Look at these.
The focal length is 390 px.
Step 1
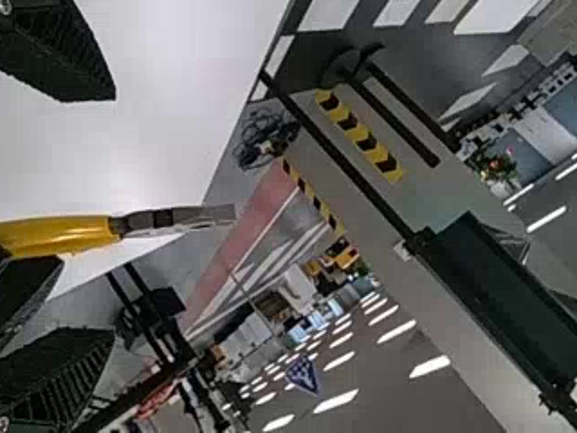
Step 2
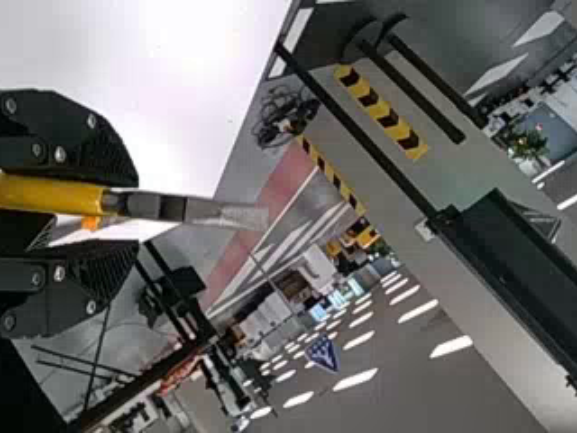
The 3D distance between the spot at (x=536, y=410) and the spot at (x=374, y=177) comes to 1.8m.
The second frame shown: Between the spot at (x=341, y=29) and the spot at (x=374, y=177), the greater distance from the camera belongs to the spot at (x=374, y=177).
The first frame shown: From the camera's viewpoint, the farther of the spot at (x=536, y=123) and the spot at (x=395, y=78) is the spot at (x=536, y=123).
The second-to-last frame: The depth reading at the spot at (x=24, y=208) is 0.5m.
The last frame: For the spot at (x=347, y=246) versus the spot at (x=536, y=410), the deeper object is the spot at (x=347, y=246).
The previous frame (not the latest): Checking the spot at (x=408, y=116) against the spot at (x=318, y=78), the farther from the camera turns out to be the spot at (x=408, y=116).
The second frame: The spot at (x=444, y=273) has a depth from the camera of 2.6m.
